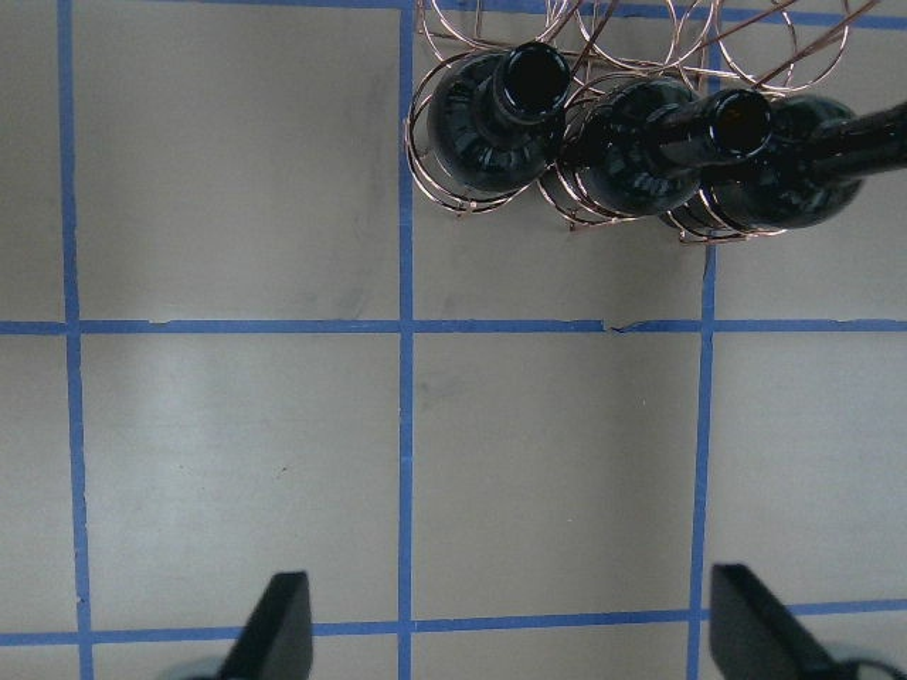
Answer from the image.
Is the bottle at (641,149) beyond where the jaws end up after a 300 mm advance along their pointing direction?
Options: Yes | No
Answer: No
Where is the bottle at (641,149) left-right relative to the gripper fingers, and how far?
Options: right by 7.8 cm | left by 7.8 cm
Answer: right by 7.8 cm
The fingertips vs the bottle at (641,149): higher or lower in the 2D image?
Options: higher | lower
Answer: lower
